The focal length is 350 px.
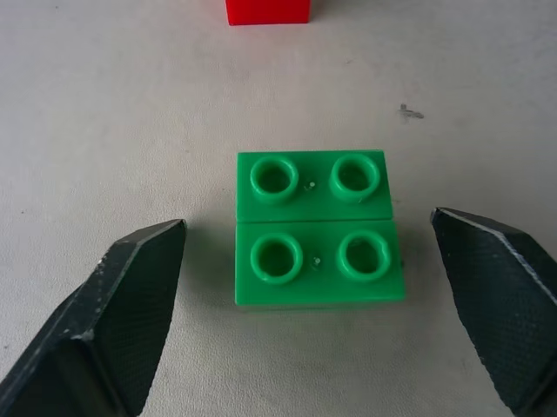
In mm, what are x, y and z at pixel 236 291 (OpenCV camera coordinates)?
(-9, 18, 75)

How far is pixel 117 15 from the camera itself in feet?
0.431

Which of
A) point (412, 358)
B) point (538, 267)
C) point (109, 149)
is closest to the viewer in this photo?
point (538, 267)

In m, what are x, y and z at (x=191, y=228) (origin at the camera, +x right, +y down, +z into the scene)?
(-0.026, 0.006, 0.103)

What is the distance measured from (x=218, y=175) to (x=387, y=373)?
0.243 ft

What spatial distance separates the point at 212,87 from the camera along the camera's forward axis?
0.393ft

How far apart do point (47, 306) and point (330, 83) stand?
0.370 feet

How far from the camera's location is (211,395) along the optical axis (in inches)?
3.48

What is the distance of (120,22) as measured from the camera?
13.0 cm

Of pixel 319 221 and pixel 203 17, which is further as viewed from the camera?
pixel 203 17

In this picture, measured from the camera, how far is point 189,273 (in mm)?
99

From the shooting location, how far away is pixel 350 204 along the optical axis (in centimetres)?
7.9

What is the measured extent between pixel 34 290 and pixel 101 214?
2.8 centimetres

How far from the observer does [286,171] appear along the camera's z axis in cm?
7.9

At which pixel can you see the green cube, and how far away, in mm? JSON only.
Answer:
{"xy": [317, 229], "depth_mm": 78}

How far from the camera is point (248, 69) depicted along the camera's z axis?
122 millimetres

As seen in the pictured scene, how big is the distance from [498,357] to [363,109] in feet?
0.266
